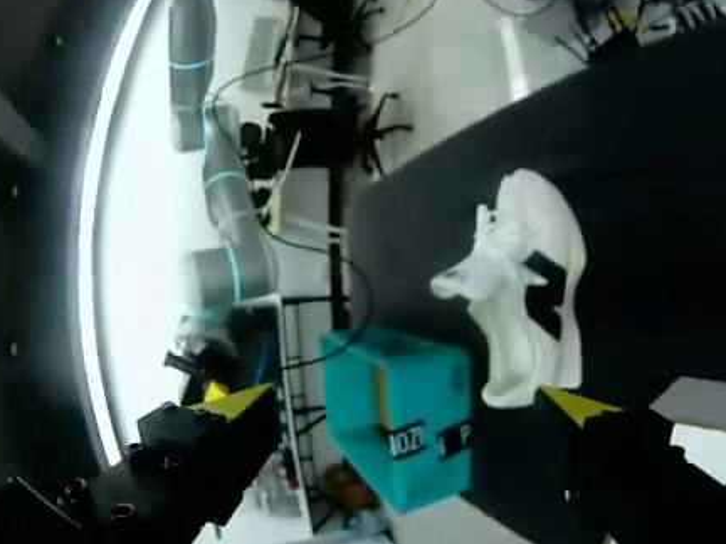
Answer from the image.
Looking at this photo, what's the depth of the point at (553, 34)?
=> The camera is 86.9 centimetres from the point at (553, 34).
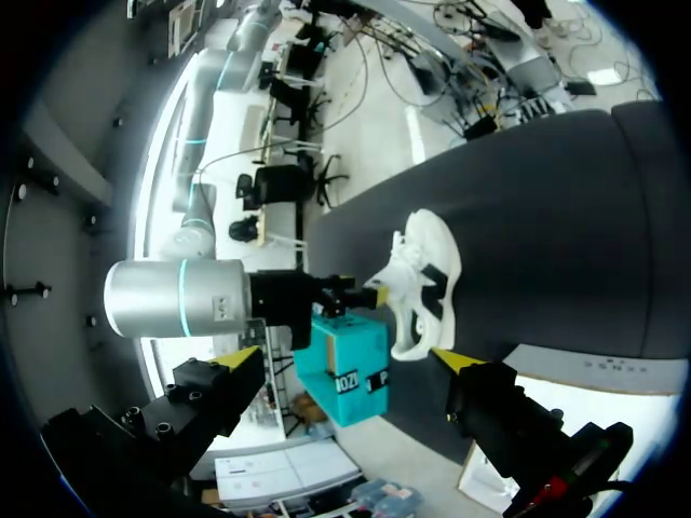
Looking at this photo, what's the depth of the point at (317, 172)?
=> The camera is 282.8 centimetres from the point at (317, 172).
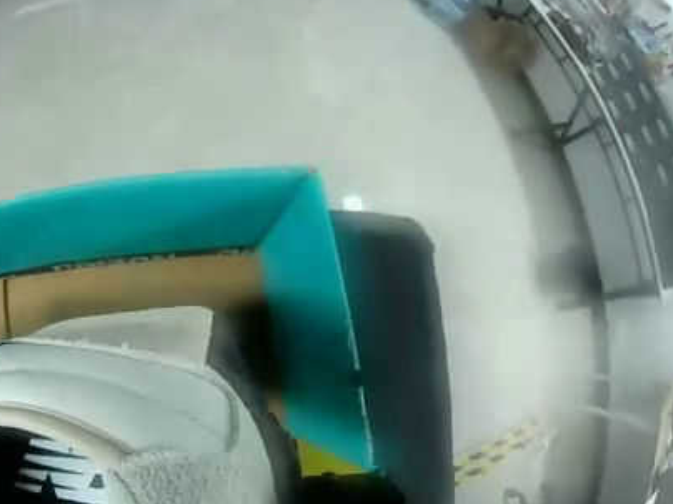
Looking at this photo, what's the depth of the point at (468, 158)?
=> The camera is 177.2 centimetres from the point at (468, 158).
